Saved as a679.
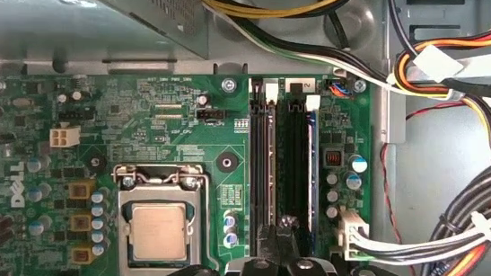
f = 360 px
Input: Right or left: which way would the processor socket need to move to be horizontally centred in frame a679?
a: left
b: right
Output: b: right
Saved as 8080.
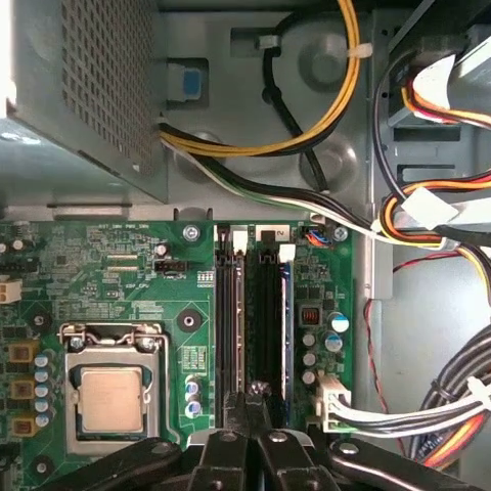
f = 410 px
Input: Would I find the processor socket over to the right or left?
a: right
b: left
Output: b: left
